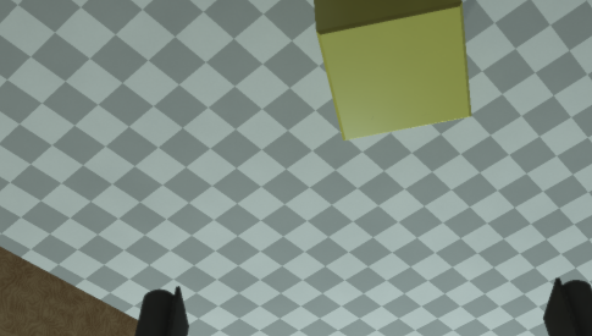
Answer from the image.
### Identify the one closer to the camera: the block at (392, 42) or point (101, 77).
The block at (392, 42)

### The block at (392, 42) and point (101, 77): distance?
0.113 m

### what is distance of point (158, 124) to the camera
0.258 m

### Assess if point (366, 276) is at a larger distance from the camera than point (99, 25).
Yes

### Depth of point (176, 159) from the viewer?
0.270 m

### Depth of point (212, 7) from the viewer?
0.224 m

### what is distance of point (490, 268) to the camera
0.319 m

